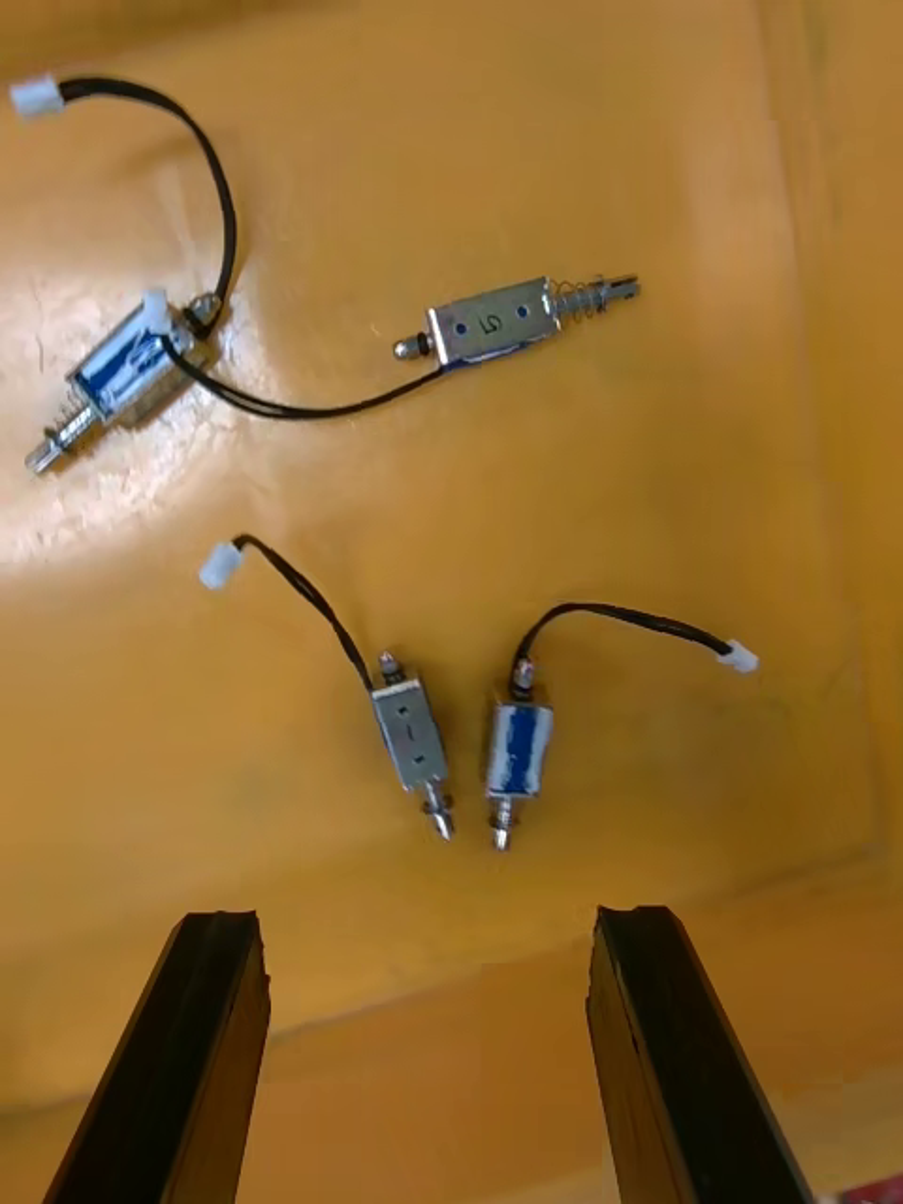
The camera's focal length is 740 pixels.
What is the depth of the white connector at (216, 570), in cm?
19.6
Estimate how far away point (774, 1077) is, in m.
0.18
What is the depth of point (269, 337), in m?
0.19
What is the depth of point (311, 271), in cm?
18.4
